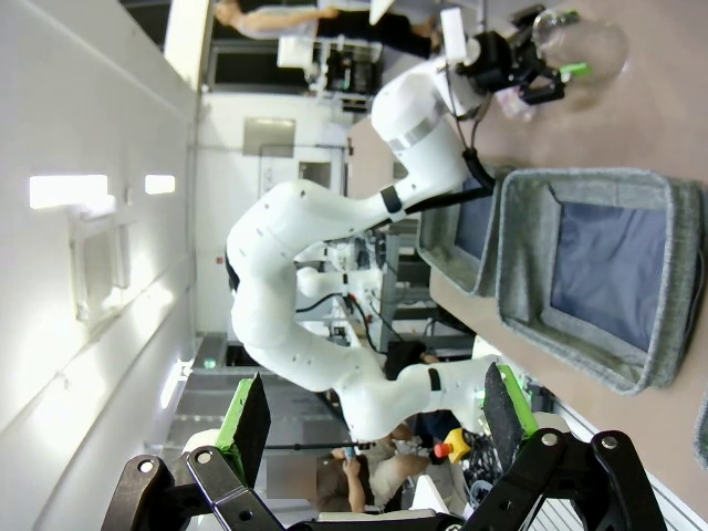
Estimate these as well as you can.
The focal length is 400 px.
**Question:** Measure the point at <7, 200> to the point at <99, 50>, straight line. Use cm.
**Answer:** The distance is about 138.3 cm.

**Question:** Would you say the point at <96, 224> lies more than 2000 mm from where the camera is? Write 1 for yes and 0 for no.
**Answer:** 1

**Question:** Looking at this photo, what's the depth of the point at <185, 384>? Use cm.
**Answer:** Its depth is about 431.5 cm.

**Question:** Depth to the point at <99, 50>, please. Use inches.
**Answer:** Estimated at 81.8 in.

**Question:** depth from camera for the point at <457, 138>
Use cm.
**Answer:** 56.5 cm or so.

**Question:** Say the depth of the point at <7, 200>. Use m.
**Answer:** The camera is 1.394 m from the point at <7, 200>.

